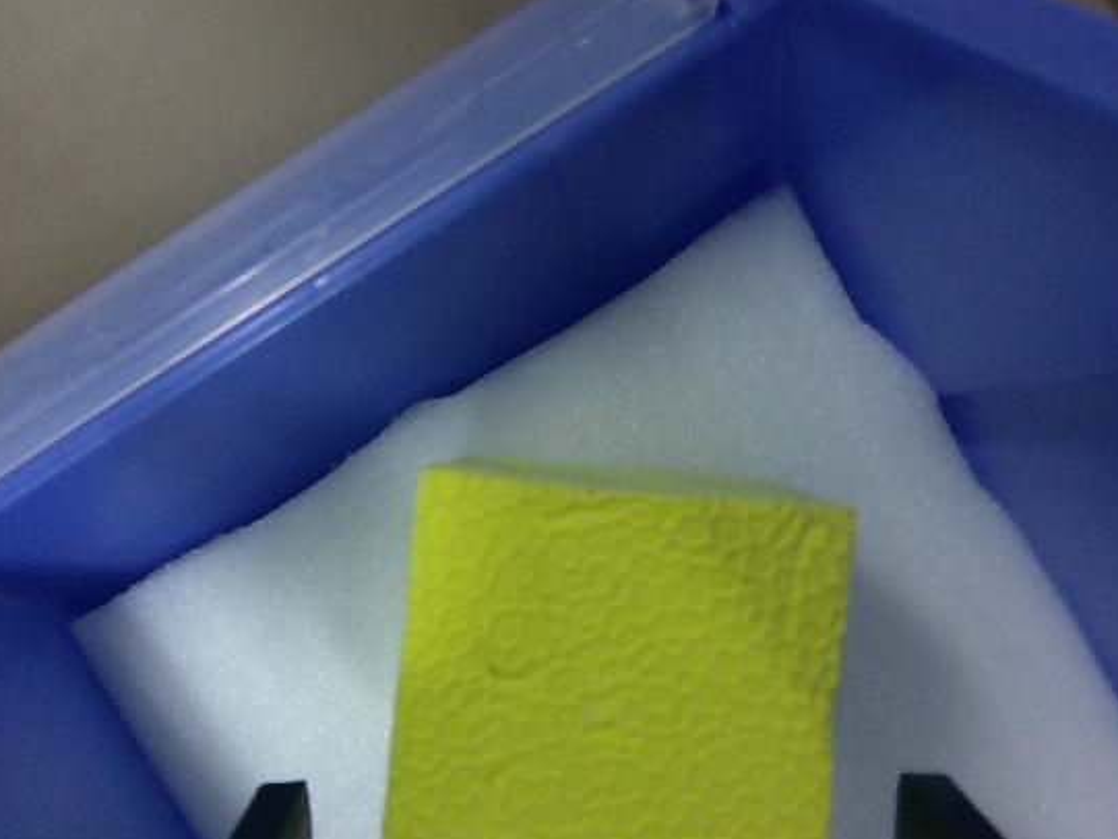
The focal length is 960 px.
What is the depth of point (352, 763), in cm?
19.1
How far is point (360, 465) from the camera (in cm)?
19.3
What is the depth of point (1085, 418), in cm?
14.1
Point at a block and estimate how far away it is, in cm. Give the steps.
Position in the image: (620, 678)
Endpoints: (401, 671), (831, 716)
Size in pixels = √((831 − 401)² + (716 − 671)²) = 432 px
Physical size ≈ 5.7 cm
Depth = focal length × physical size / size in pixels = 960 × 5.7 / 432 = 12.7 cm
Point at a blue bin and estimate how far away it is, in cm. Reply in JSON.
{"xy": [974, 135], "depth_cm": 12.5}
